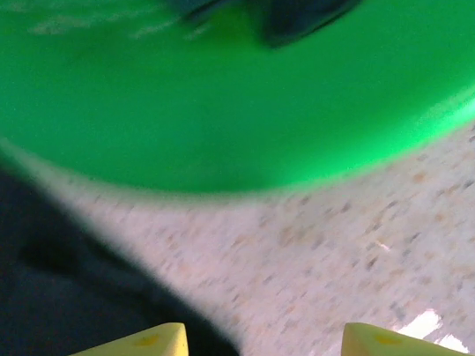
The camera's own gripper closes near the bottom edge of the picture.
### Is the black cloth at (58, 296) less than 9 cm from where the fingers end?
no

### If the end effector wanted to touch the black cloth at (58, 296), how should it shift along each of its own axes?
left: 11.4 cm / down: 5.5 cm / forward: 8.2 cm

